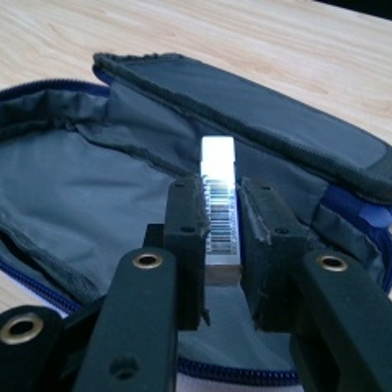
Tell me the distance from the camera to pixel (380, 103). I need it in centimetres. Answer: 28.1
Report the depth value at the barcode label at (219, 199). I need it in centimetres. Answer: 10.1
Tell me how far into the scene pixel (18, 227) sits, measured from the camera. I need it in centimetres. Answer: 17.3
What is the distance between the camera and pixel (358, 286)? I need it in centimetres. Answer: 6.4
Give me the depth of pixel (289, 264). I need it in centimetres. Answer: 7.6
depth from camera for pixel (270, 343)
I need it in centimetres. Answer: 15.4
what depth is pixel (188, 123) at
I need it in centimetres. Answer: 20.4
How far off is pixel (281, 116) from whoever took this picture? I need it in centimetres. Answer: 20.6
